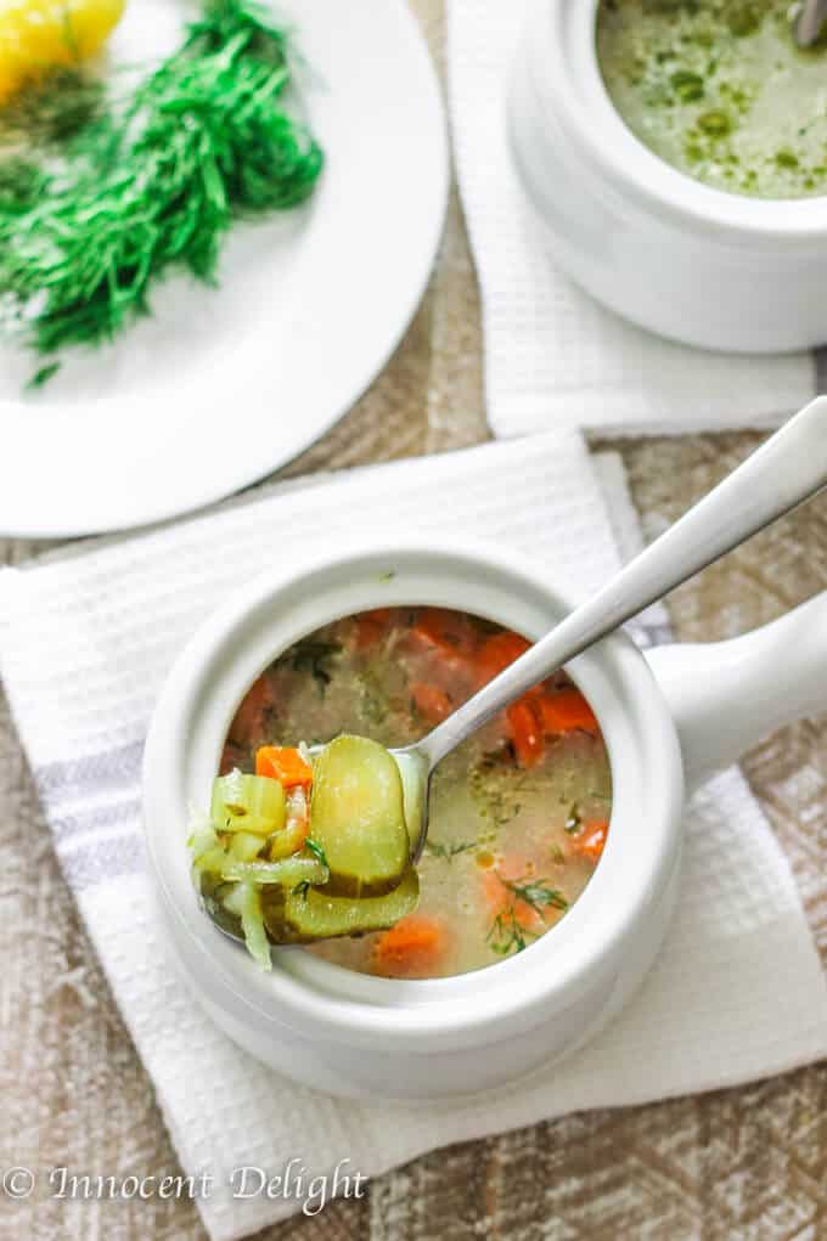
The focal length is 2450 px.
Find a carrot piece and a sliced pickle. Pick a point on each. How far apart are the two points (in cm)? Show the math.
Carrot piece: pixel (410, 948), depth ≈ 53.5 cm
Sliced pickle: pixel (359, 817), depth ≈ 51.1 cm
Gap in the image plane ≈ 3.2 cm
Depth gap = 53.5 - 51.1 = 2.4 cm
Total distance = √(gap in the image plane² + depth gap²) = √(3.2² + 2.4²) = 4.0 cm
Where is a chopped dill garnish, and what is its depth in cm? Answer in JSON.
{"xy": [510, 920], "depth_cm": 53.9}
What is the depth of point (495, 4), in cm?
67.2
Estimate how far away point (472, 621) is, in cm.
56.1
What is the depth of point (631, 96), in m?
0.622
